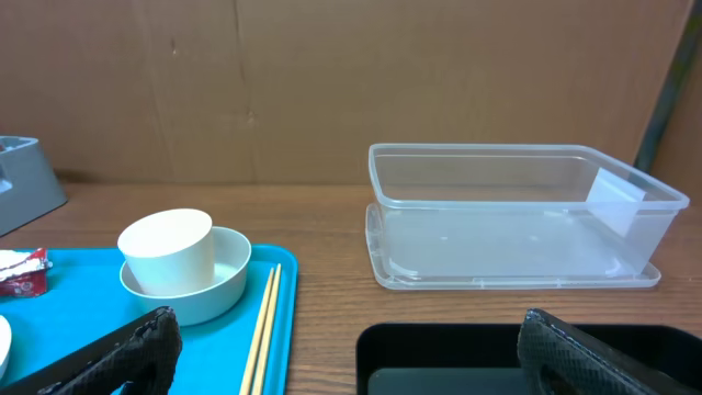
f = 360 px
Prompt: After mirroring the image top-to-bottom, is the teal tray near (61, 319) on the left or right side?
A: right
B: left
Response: B

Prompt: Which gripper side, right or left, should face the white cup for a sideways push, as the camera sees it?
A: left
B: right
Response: A

